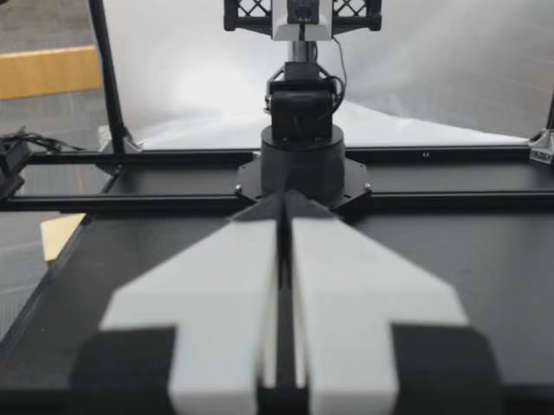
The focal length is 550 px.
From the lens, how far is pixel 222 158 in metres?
0.972

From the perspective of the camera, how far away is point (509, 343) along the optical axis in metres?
0.543

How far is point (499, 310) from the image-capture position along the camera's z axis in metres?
0.588

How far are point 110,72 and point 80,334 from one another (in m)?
0.560

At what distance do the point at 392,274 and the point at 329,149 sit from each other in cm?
60.4

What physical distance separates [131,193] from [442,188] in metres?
0.488

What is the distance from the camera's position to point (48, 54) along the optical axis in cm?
267.2

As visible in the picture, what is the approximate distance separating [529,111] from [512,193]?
1.300 feet

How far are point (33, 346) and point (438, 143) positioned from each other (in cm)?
78.5

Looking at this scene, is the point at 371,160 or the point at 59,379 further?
the point at 371,160

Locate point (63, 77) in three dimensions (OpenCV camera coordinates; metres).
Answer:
(-1.047, -0.688, 2.734)

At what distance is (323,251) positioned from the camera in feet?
0.275

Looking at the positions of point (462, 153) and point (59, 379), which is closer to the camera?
point (59, 379)

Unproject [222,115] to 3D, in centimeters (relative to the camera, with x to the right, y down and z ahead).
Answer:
(-11.0, -21.0, 115.4)

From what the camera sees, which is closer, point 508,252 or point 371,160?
point 508,252

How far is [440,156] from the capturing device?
0.963 metres

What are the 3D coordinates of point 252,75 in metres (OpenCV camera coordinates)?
(-0.045, -0.287, 1.129)

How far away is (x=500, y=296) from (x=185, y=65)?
751 millimetres

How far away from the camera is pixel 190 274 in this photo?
7.6 cm

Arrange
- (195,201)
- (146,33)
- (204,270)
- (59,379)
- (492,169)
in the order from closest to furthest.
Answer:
(204,270) < (59,379) < (195,201) < (492,169) < (146,33)

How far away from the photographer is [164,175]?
93.4 cm

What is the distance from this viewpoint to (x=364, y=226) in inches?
29.76

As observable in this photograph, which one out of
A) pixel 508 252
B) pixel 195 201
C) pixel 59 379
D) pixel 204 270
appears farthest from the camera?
pixel 195 201
